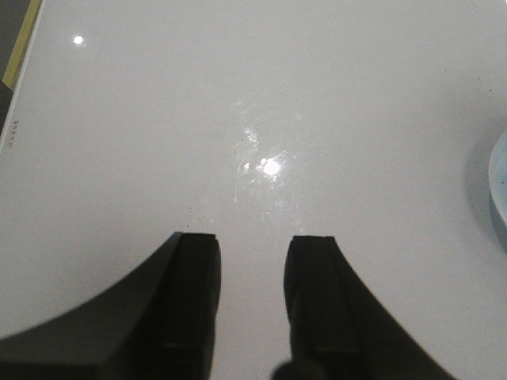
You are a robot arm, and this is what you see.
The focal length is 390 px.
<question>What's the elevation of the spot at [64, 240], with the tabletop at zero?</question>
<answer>Its height is 0.0 cm.</answer>
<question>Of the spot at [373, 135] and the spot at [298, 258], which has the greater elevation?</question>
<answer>It's the spot at [298, 258].</answer>
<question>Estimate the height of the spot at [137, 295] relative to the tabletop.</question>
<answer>Its height is 29.5 cm.</answer>
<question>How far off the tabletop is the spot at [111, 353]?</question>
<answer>Its height is 31.1 cm.</answer>
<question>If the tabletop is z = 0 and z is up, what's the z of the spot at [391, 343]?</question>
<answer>Its height is 29.2 cm.</answer>
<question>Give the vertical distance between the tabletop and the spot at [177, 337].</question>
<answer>Its height is 29.7 cm.</answer>
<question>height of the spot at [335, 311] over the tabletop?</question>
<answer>Its height is 28.6 cm.</answer>
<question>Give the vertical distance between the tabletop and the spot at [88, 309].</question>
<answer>It's 30.1 cm up.</answer>
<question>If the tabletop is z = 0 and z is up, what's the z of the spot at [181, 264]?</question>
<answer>It's 27.8 cm up.</answer>
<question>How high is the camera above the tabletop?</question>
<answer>It's 37.5 cm up.</answer>
